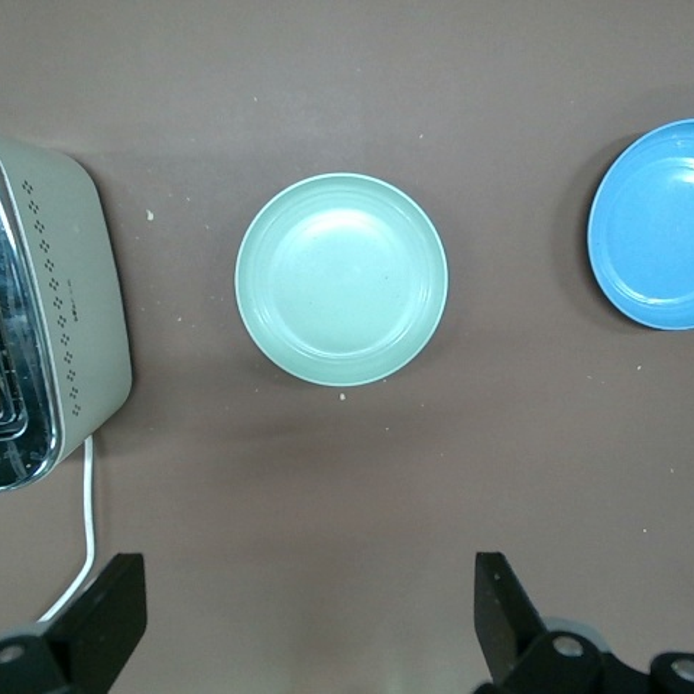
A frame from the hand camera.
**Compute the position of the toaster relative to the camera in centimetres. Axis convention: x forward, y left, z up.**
[35.8, 21.3, 9.7]

